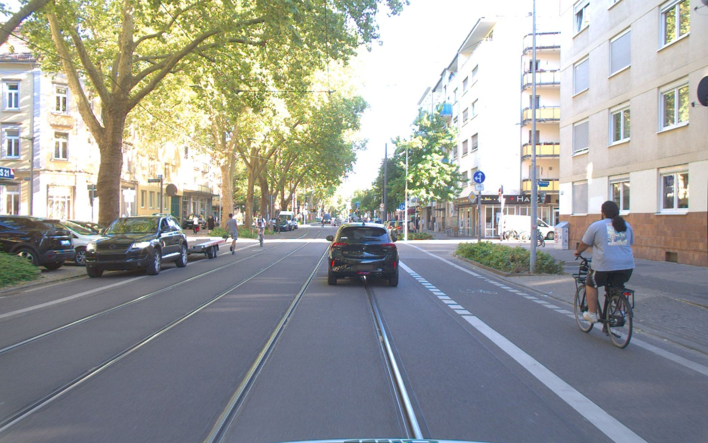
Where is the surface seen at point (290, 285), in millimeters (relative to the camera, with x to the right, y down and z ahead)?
(-1618, 1495, 13821)

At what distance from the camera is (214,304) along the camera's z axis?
423 inches

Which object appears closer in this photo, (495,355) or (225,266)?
(495,355)

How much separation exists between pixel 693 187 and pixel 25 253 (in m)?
20.6

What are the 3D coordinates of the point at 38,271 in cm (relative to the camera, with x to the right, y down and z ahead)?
(-872, 139, 1617)

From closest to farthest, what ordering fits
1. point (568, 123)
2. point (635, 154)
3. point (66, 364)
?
1. point (66, 364)
2. point (635, 154)
3. point (568, 123)

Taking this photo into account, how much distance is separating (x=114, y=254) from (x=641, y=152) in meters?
18.7

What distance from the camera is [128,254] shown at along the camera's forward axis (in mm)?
16265

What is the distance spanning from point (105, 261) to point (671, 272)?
15667 mm

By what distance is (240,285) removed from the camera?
46.1 ft

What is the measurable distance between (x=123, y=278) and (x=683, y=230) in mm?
17509

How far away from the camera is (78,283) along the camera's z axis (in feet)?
50.4

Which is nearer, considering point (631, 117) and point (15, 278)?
point (15, 278)

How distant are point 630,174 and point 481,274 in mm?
8762

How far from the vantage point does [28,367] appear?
622 cm

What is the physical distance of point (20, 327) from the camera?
8709 mm

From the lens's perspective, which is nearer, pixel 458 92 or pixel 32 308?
pixel 32 308

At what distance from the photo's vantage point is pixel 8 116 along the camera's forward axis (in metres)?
45.1

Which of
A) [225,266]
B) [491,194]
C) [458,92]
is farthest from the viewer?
[458,92]

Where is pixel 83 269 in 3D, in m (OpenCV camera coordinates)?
(-8.84, 1.58, 19.04)

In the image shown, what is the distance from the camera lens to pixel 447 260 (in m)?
24.5

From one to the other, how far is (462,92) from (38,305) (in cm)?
5028

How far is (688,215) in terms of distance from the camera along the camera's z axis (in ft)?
63.6
